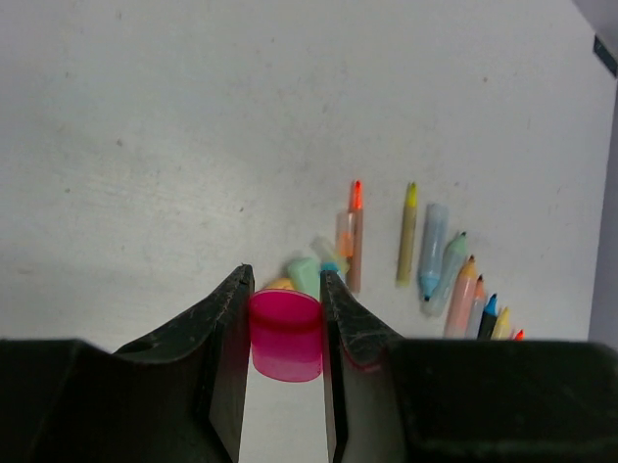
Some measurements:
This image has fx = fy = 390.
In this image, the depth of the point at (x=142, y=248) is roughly 0.25 m.
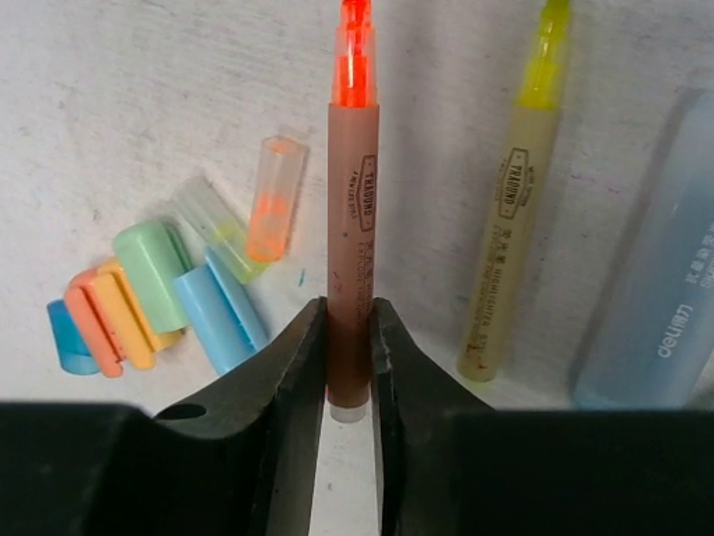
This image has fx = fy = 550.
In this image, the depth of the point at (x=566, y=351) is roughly 0.15 m.
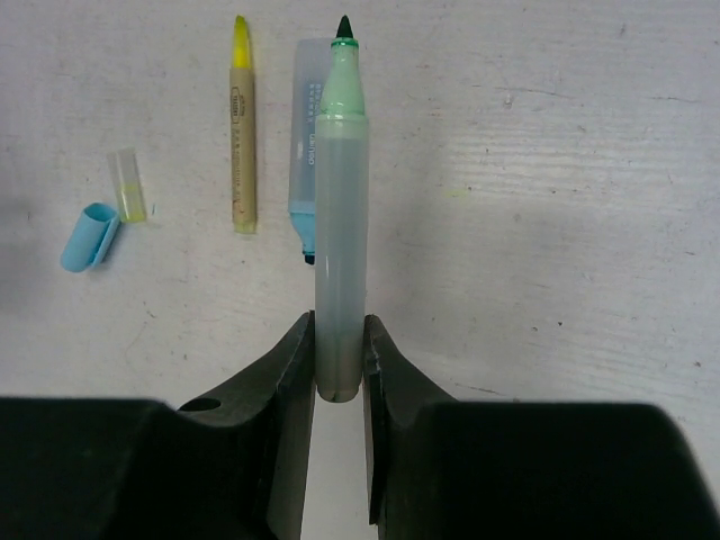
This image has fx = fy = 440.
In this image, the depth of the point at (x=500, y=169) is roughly 0.19 m.
